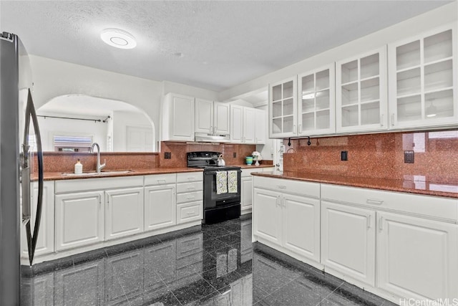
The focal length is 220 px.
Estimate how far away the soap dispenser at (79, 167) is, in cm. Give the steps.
Opposite edges: (78, 158), (78, 174)
Real size: about 19.9 cm
Size in the image = 174 - 158 = 16 px
Distance from the camera = focal length * real size / size in the image = 220 * 19.9 / 16 = 273.6 cm
